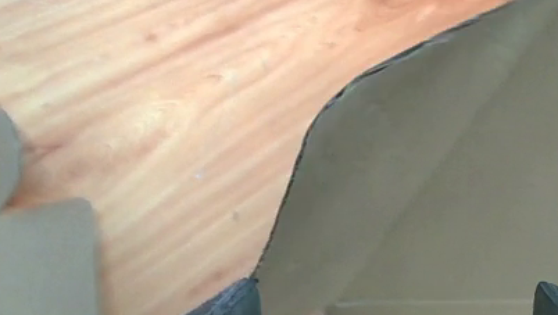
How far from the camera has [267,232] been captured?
14.30 inches

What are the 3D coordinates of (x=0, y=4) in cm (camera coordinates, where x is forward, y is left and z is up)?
(44.0, 17.4, 9.6)

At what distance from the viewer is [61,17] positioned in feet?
1.444

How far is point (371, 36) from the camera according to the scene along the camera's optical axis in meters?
0.467

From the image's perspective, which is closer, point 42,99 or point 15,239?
point 15,239

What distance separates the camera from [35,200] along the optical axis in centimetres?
36.1

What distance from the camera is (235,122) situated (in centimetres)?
40.7

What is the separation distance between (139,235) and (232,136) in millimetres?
87

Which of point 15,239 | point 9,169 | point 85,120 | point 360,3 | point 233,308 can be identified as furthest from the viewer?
point 360,3

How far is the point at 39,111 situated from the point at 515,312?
30.0 cm

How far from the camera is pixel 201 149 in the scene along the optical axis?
0.392 meters

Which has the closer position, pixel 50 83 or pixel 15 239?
pixel 15 239

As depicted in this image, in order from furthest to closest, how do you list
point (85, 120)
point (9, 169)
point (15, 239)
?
point (85, 120)
point (9, 169)
point (15, 239)

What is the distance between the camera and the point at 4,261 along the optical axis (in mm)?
333

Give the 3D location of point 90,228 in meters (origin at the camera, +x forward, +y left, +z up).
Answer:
(0.323, 0.092, -0.037)

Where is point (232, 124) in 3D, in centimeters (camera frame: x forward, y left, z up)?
(40.6, 2.8, 2.1)

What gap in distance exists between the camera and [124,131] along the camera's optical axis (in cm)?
39.4

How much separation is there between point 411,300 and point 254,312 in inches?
5.66

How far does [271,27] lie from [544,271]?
284 mm

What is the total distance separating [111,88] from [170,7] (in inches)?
3.23

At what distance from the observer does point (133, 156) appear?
1.263 feet

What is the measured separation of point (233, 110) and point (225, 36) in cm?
6.5

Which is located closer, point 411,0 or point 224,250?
point 224,250
